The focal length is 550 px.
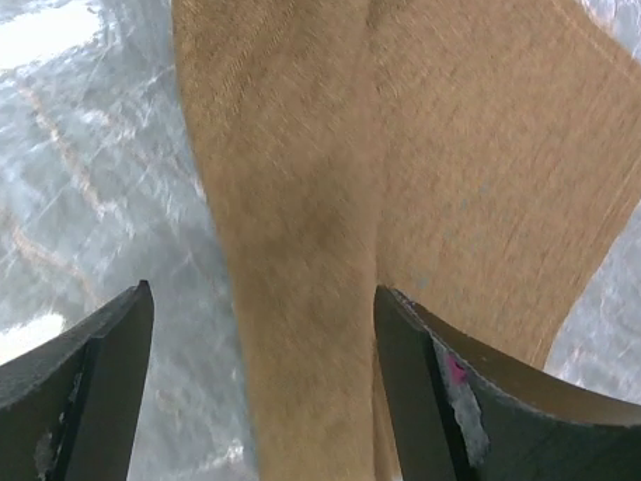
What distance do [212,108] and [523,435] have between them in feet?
0.519

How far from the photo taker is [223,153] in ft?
0.650

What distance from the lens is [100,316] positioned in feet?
0.384

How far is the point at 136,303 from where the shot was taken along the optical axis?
129 millimetres

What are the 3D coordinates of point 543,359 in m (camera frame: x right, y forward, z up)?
(0.106, 0.273, -0.057)

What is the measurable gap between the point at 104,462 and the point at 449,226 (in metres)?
0.177

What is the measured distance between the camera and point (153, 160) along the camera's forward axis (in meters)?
0.194

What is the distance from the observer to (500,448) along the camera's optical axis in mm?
74

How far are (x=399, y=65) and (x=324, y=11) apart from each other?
40 mm

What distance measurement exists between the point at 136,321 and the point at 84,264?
0.246 ft

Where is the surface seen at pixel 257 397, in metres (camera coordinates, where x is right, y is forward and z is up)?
(-0.025, 0.220, -0.063)

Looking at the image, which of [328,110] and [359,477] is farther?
[359,477]

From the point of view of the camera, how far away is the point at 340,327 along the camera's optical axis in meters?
0.215

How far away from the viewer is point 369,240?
0.708 ft

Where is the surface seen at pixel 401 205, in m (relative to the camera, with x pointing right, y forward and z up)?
(0.034, 0.233, 0.015)

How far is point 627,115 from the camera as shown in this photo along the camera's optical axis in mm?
270

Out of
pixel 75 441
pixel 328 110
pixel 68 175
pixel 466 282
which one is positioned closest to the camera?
pixel 75 441

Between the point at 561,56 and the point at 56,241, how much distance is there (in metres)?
0.227

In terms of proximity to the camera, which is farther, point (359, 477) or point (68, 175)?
point (359, 477)

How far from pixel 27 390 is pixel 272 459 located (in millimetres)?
164

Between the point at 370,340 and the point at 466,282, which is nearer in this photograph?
the point at 370,340

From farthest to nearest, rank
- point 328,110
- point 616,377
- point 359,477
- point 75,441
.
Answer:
1. point 616,377
2. point 359,477
3. point 328,110
4. point 75,441

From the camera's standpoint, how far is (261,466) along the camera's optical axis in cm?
22.7
